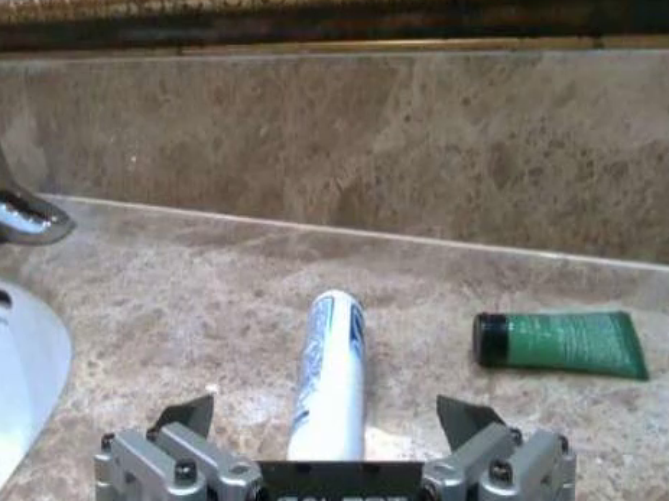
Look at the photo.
1. Is the spot at pixel (101, 117) or the green tube at (561, 342) the nearer one?
The green tube at (561, 342), it seems.
2. Is the spot at pixel (64, 225) or the spot at pixel (399, 480) the nearer one?
The spot at pixel (399, 480), it seems.
3. Is the spot at pixel (208, 104) or the spot at pixel (447, 277) the nearer one?
The spot at pixel (447, 277), it seems.
4. Depth reading at the spot at pixel (649, 315)? I need it in cm.
Around 34.0cm.
5. Depth to the spot at pixel (282, 337), please. I need it in cm.
34.4cm, roughly.
